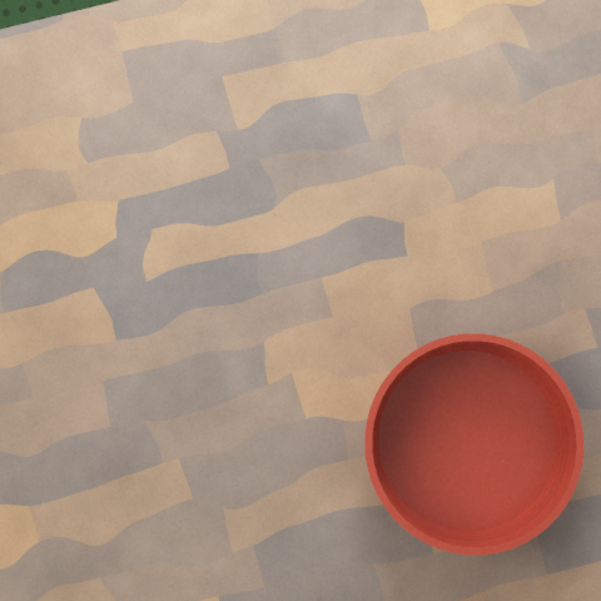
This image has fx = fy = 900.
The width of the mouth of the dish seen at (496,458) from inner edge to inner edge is 10.5 centimetres.
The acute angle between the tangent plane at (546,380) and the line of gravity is 6 deg.
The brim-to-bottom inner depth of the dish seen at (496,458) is 3.3 centimetres.
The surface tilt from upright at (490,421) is 90 deg.
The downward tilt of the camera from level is 82 deg.
